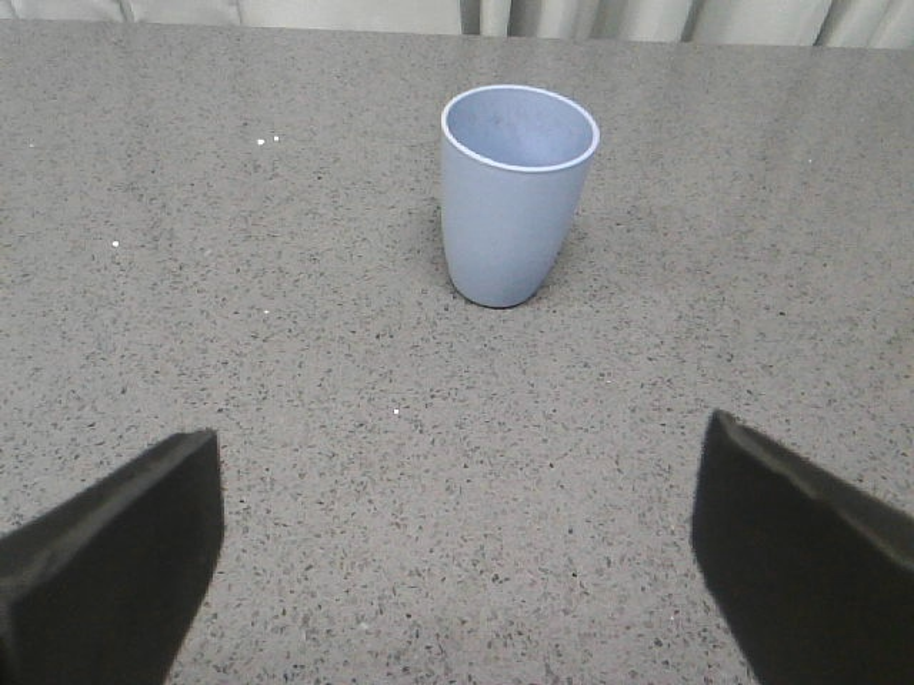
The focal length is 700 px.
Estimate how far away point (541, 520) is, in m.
0.314
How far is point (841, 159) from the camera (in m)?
0.553
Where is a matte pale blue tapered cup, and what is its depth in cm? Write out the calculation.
Pixel: (519, 143)
Edge pixels: (520, 86), (520, 301)
Size in the image = 301 − 86 = 215 px
True size ≈ 11.7 cm
Depth = focal length × true size / size in the image = 700 × 11.7 / 215 = 38.1 cm
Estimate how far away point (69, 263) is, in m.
0.401
